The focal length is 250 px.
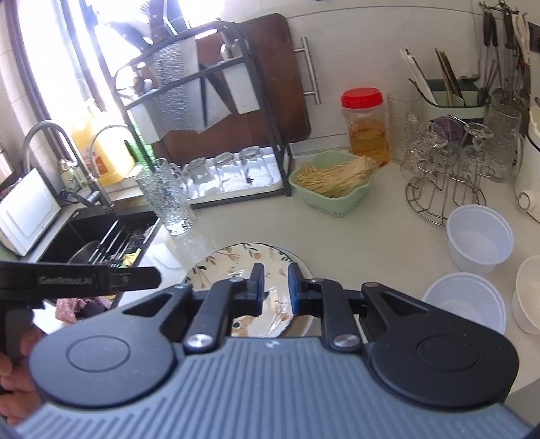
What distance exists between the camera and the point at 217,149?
0.569 metres

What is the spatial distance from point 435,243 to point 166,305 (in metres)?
0.388

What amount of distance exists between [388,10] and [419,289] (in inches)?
21.30

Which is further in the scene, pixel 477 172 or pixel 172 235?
pixel 172 235

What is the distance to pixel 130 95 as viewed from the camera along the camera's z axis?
0.414 m

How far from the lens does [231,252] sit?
0.376m

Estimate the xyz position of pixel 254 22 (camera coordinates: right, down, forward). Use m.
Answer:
(-0.039, -0.386, 0.416)

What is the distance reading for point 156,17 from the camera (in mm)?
305

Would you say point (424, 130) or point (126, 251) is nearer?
point (424, 130)

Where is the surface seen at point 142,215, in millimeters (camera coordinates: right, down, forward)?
(-389, 26, 666)

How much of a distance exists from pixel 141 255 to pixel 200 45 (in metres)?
0.453

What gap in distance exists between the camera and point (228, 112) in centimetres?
44.6

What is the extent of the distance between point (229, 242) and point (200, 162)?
229 mm

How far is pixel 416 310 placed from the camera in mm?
67

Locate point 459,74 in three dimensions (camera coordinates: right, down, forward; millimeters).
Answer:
(444, -319, 409)

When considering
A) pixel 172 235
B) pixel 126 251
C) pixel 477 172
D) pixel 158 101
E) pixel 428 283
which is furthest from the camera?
pixel 126 251

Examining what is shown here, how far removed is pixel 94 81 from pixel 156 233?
65.7 centimetres

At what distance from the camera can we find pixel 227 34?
0.362m

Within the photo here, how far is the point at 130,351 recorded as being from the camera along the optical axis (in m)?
0.045

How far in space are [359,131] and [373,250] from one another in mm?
255

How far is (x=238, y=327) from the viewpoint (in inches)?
11.36

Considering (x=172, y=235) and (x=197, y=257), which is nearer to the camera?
(x=197, y=257)

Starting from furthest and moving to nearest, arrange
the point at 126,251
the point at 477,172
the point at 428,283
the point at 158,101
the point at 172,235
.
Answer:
the point at 126,251 > the point at 172,235 > the point at 158,101 > the point at 477,172 > the point at 428,283
